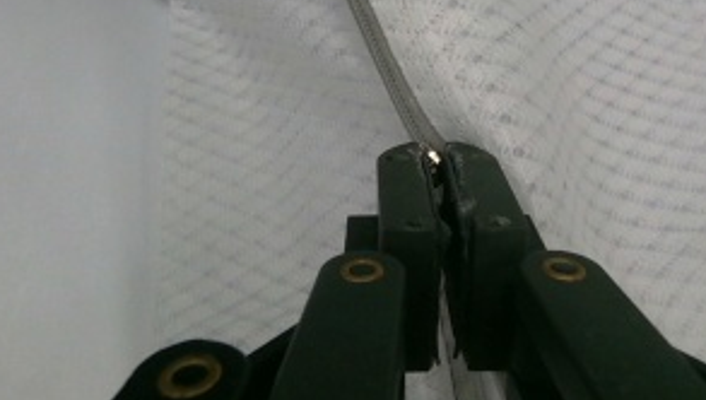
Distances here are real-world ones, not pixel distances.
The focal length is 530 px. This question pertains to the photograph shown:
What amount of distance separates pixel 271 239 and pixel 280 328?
0.02 metres

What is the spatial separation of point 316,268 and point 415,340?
0.06 metres

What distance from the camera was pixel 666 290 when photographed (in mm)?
116

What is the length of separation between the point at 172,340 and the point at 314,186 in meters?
0.05

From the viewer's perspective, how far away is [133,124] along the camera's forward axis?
0.17 meters

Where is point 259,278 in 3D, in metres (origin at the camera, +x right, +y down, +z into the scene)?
(-0.023, 0.020, 0.137)

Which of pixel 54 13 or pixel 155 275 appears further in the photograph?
pixel 54 13

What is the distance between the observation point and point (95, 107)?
0.558ft

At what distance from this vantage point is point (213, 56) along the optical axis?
16.5cm

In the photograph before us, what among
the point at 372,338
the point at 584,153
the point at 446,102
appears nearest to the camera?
the point at 372,338

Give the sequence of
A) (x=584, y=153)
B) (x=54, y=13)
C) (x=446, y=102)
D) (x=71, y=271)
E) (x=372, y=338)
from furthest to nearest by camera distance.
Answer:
1. (x=54, y=13)
2. (x=71, y=271)
3. (x=584, y=153)
4. (x=446, y=102)
5. (x=372, y=338)

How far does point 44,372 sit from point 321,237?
81mm

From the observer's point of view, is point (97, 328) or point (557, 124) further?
point (97, 328)

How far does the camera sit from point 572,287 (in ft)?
0.21

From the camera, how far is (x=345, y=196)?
0.12 metres

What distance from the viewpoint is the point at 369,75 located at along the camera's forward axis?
122mm

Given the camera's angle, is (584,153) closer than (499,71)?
No

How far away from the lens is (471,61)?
106mm

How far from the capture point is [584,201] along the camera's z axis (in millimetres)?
118

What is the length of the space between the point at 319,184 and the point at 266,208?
0.068ft

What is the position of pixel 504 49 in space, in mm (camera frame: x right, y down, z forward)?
(34, -34, 113)

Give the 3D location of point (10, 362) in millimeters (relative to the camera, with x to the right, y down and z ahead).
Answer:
(-88, 42, 146)
